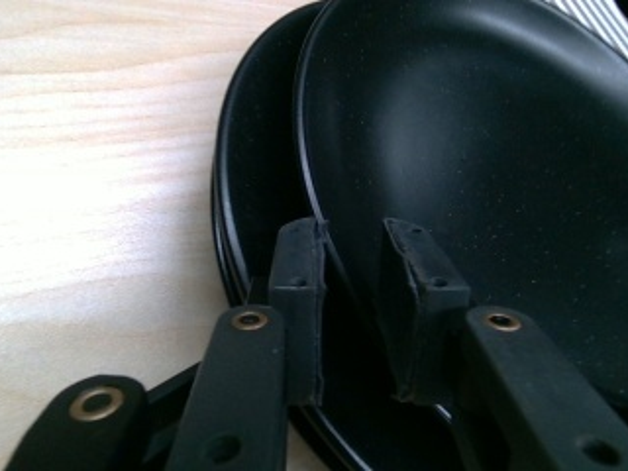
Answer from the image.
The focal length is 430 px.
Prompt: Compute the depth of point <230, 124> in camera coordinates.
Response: Approx. 109 millimeters.

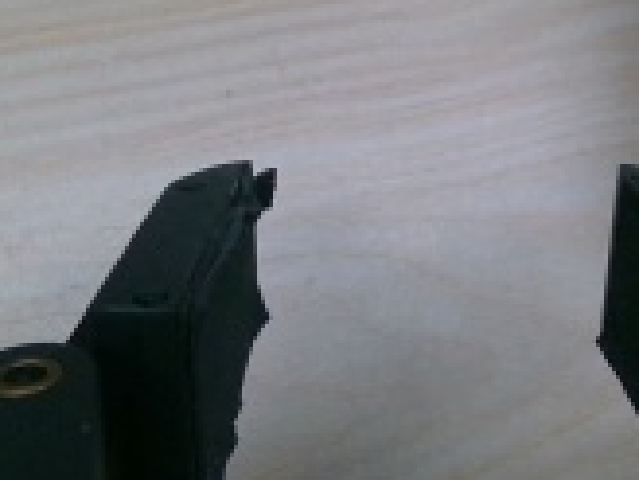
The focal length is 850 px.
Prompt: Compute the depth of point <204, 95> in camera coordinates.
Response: Approx. 159 millimeters.

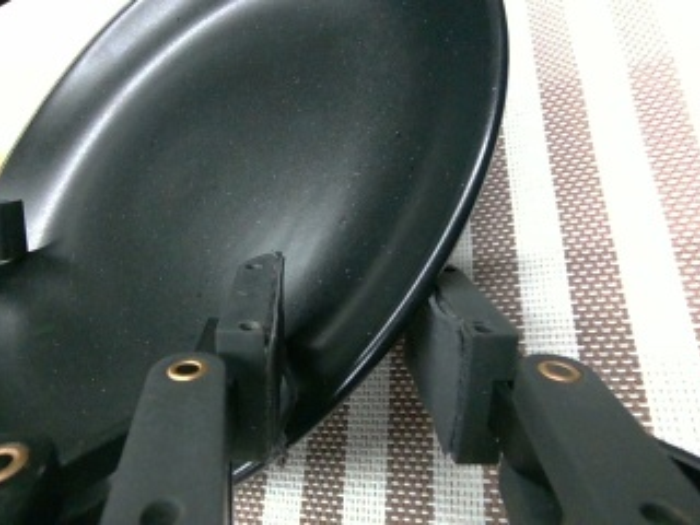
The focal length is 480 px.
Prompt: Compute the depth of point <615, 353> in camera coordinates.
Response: Approx. 113 millimeters.

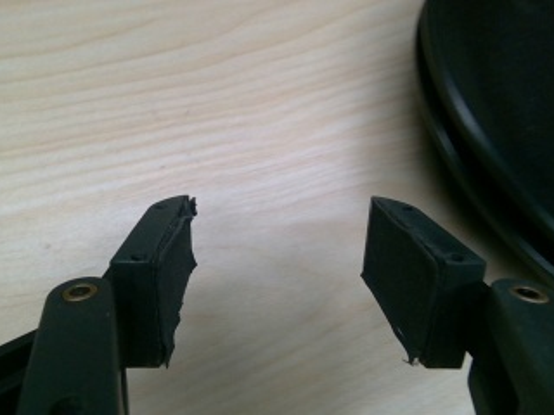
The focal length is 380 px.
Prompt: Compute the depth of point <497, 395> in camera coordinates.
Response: Approx. 65 millimeters.

